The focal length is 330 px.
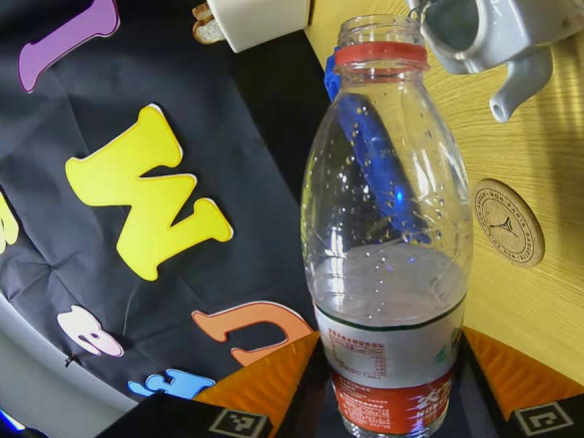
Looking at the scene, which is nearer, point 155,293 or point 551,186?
point 551,186

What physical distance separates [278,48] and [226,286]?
56.8 cm

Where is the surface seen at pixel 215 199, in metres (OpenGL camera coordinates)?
(-0.156, 0.041, -0.636)

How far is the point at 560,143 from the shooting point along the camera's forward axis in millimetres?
149

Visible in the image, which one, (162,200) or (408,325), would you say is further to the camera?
(162,200)

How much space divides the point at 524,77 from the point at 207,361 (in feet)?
2.935

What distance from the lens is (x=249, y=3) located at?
0.332m

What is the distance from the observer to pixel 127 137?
1.988 feet

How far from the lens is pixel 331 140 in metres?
0.091

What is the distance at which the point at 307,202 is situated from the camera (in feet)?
0.330

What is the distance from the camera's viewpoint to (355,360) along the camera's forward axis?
0.334 ft

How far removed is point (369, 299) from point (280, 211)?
0.555m

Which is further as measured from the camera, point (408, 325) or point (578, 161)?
point (578, 161)

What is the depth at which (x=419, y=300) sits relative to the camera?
0.288ft

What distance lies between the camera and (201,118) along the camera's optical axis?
1.968 feet

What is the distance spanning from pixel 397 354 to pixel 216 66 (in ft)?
2.138

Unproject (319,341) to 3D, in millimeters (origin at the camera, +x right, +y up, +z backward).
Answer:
(9, -62, -135)

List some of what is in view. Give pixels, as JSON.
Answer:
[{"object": "white teapot", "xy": [491, 1]}, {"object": "clear water bottle", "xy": [388, 237]}, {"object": "round coaster", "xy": [508, 222]}]
